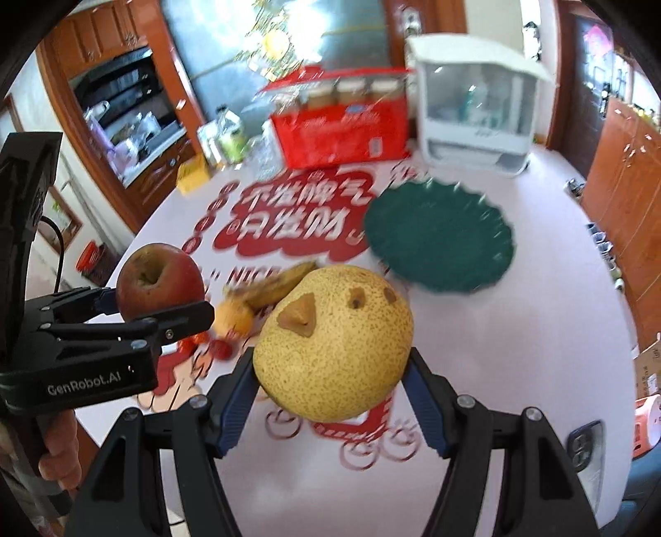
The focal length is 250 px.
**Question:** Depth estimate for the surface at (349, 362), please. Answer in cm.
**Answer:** Its depth is about 8.5 cm.

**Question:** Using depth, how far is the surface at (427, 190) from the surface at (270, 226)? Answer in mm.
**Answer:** ~294 mm

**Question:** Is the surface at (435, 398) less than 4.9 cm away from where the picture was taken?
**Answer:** no

